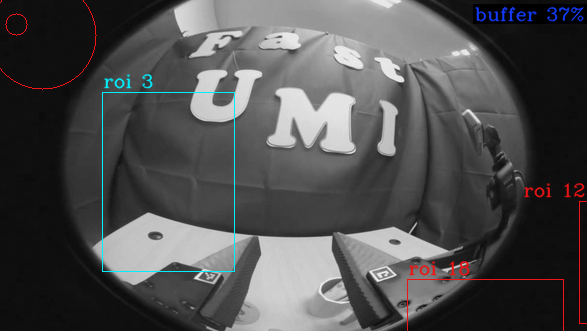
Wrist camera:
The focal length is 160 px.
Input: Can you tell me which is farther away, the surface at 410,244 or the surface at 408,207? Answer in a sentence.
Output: The farther one is the surface at 408,207.
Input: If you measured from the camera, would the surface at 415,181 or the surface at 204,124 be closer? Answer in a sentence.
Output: The surface at 204,124 is closer to the camera.
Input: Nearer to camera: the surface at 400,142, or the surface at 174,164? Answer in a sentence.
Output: It looks like the surface at 174,164 is nearer.
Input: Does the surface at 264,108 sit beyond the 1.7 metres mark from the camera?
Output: no
